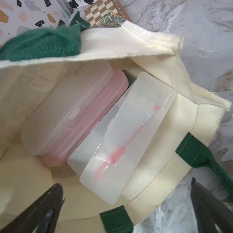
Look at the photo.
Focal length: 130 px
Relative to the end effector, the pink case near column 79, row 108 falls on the left.
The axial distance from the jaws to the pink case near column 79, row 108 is 0.157 meters.
